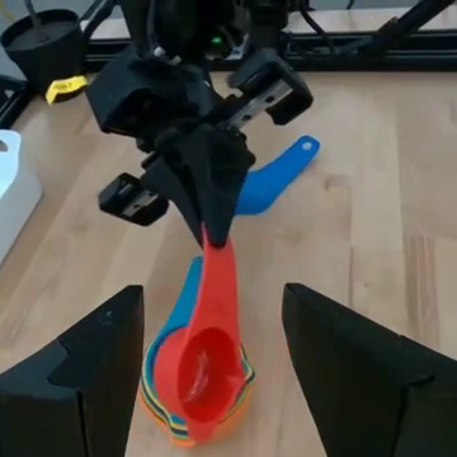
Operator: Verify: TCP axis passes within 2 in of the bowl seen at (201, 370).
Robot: No.
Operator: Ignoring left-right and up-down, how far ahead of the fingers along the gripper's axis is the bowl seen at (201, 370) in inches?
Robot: 5.5
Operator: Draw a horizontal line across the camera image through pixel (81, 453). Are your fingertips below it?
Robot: No.
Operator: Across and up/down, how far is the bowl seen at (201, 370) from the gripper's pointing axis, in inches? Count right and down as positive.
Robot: 0.2, 5.2
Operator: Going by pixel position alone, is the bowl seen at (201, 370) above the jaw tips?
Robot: No.
